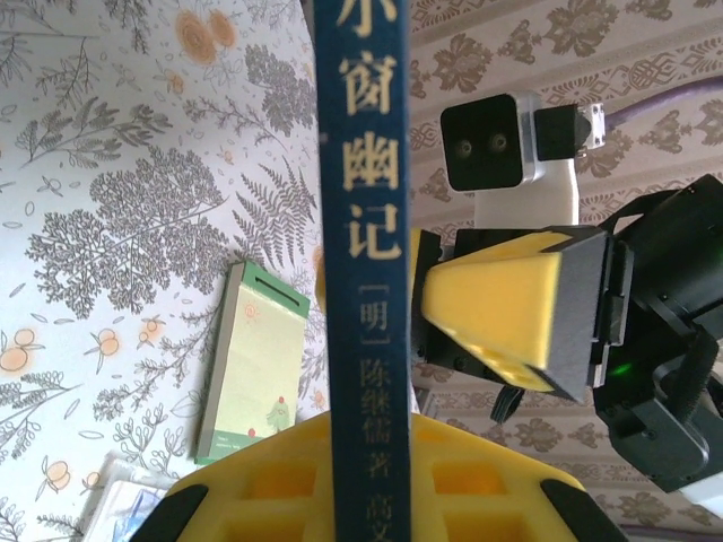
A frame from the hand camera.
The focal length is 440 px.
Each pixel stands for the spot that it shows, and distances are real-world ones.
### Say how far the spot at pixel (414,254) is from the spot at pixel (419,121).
roughly 41.7 cm

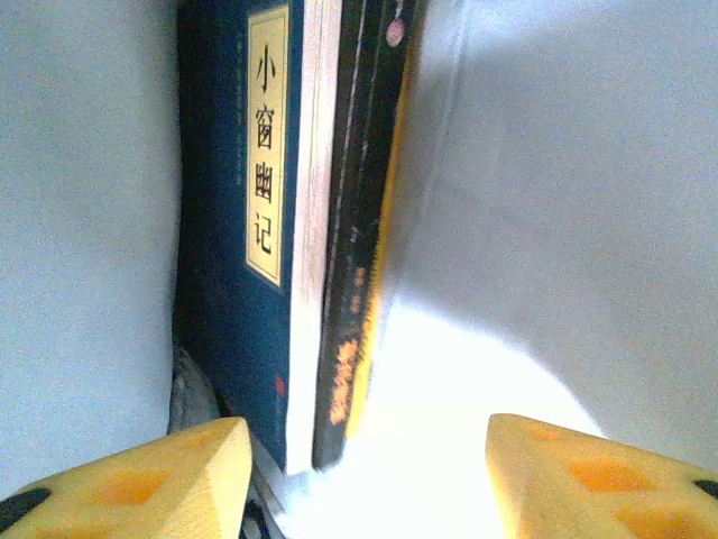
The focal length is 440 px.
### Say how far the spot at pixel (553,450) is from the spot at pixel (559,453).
roughly 0.1 cm

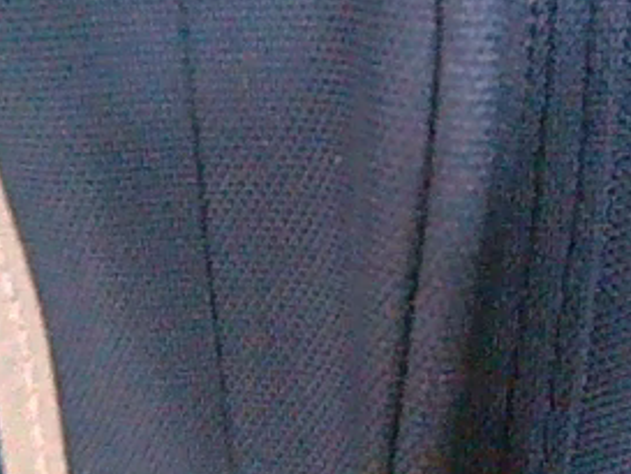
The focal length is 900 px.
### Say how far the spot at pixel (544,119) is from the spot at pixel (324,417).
roughly 4.1 cm

